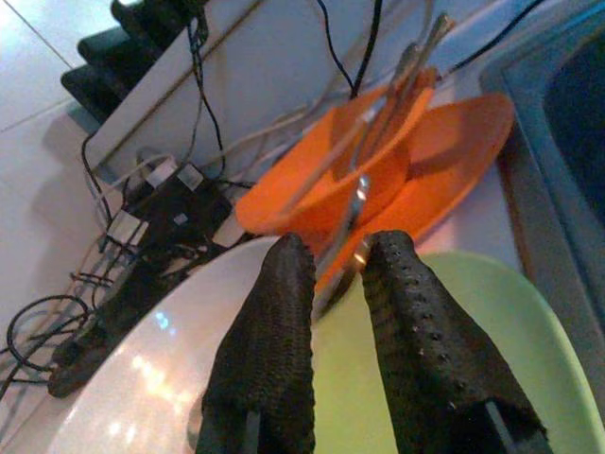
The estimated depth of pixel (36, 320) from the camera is 57.5 cm.
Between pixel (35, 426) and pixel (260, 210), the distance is 41.9 cm.
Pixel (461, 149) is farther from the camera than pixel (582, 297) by 13.2 cm.
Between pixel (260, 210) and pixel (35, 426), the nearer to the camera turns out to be pixel (260, 210).
